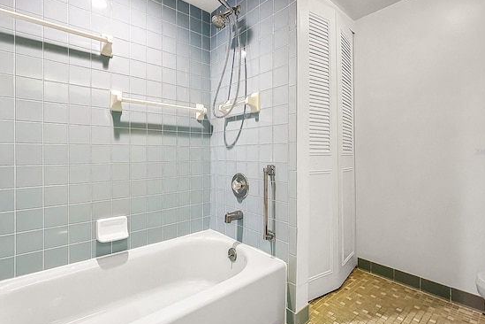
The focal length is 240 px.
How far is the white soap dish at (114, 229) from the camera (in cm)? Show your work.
Opposite edges: (96, 229), (128, 229)
Actual span ≈ 20.9 cm
Span in pixels = 128 − 96 = 32 px
Distance = focal length × actual span / span in pixels = 240 × 20.9 / 32 = 156.8 cm
